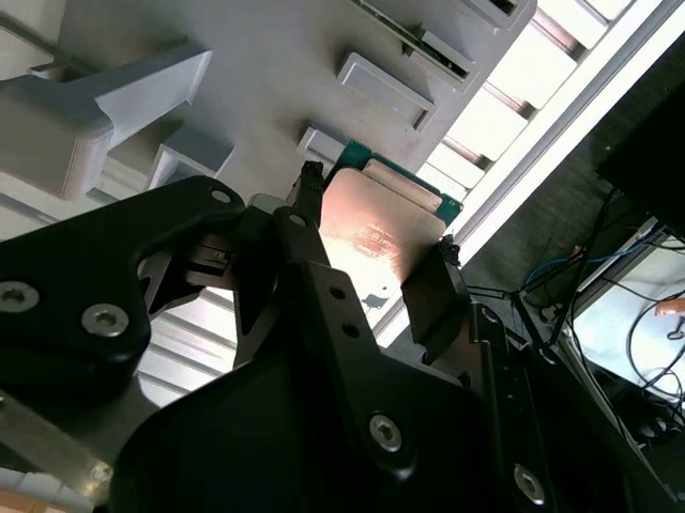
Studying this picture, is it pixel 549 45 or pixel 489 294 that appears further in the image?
pixel 489 294

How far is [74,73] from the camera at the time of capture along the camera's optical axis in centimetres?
23.3

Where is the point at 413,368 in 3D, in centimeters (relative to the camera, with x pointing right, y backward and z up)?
(1.5, -8.7, -2.3)

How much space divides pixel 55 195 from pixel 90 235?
0.08m

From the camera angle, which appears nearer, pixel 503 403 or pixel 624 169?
pixel 503 403

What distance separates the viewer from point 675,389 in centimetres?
145.1

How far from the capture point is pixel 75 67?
0.767 ft

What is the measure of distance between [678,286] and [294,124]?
137.9 cm

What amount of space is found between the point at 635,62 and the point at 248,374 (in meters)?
0.28

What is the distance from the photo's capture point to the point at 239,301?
0.11m

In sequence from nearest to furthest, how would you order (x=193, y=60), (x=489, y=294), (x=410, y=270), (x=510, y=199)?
1. (x=410, y=270)
2. (x=193, y=60)
3. (x=510, y=199)
4. (x=489, y=294)

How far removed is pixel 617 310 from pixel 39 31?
145.0 centimetres

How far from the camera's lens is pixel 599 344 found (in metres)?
1.33

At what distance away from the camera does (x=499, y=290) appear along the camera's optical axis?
4.120ft

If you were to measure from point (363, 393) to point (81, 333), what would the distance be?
4.2 cm

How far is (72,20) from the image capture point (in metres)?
0.23

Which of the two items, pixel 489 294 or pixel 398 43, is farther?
pixel 489 294

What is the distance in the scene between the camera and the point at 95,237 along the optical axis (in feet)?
0.25

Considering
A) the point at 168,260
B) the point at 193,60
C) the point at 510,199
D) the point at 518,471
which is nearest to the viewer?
the point at 518,471

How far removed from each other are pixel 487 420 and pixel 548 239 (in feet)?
4.41

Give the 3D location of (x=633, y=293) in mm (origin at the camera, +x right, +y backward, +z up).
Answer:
(846, -1217, -113)

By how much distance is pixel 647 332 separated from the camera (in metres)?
1.30

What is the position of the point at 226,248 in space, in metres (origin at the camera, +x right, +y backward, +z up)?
(-0.028, -0.103, 0.001)
